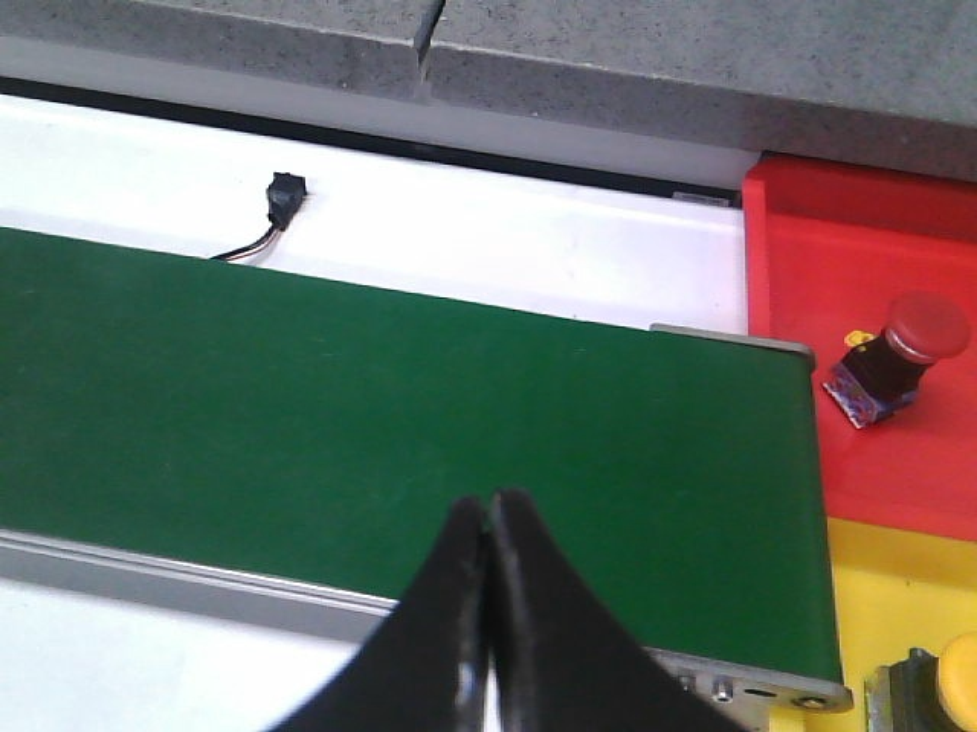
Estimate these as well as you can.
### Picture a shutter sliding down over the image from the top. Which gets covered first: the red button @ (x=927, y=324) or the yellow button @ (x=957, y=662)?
the red button

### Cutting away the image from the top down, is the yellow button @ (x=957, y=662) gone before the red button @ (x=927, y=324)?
no

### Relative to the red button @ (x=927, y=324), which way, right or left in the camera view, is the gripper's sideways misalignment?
left

